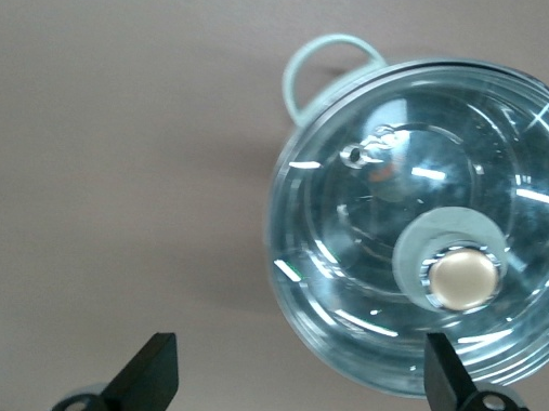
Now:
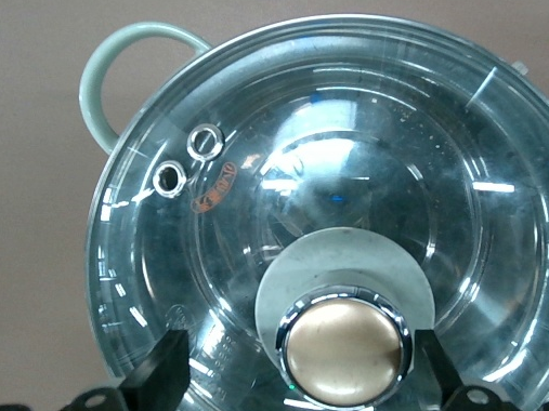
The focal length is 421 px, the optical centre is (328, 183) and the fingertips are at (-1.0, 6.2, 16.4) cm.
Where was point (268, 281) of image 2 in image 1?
[410, 232]
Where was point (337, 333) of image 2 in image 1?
[464, 269]
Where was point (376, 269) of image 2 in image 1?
[479, 236]
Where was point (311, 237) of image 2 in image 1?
[445, 210]
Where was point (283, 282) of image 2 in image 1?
[420, 234]
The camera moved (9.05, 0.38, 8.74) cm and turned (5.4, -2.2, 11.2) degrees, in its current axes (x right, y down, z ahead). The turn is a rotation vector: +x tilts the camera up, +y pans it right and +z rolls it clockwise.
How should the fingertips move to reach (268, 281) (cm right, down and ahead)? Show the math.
Match in image 1: (410, 232)
Lens distortion: small
Without the rotation = (410, 232) rotated by (-5.4, 2.2, -11.2) degrees = (440, 254)
Shift in x = 440 − 268 = 172 px
Pixels from centre = 440 − 328 = 112 px
Depth = (focal length × move right − pixels from centre × move ahead) / shift = (421 × 9.05 − 112 × 8.74) / 172 = (3810.05 − 978.88) / 172 = 2831.17 / 172 = 16.5 cm
Right of the camera = (x − centre x) × depth / focal length = (268 − 328) × 16.5 / 421 = -2.4 cm
Down from the camera = (y − centre y) × depth / focal length = (281 − 183) × 16.5 / 421 = 3.8 cm
From the fingertips = (right, down, depth) − fingertips = (-2.4, 3.8, 16.5) − (-1.0, 6.2, 16.4) = (-1.4, -2.4, 0.1) cm
Is that point where the fingertips would close? no
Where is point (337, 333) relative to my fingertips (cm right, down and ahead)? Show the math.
Match in image 1: (464, 269)
Lens distortion: small
Without the rotation = (464, 269) rotated by (-5.4, 2.2, -11.2) degrees = (504, 282)
Shift in x = 504 − 337 = 167 px
Pixels from centre = 504 − 328 = 176 px
Depth = (focal length × move right − pixels from centre × move ahead) / shift = (421 × 9.05 − 176 × 8.74) / 167 = (3810.05 − 1538.24) / 167 = 2271.81 / 167 = 13.6 cm
Right of the camera = (x − centre x) × depth / focal length = (337 − 328) × 13.6 / 421 = 0.3 cm
Down from the camera = (y − centre y) × depth / focal length = (333 − 183) × 13.6 / 421 = 4.8 cm
From the fingertips = (right, down, depth) − fingertips = (0.3, 4.8, 13.6) − (-1.0, 6.2, 16.4) = (1.3, -1.4, -2.8) cm
Is that point where the fingertips would close? maybe
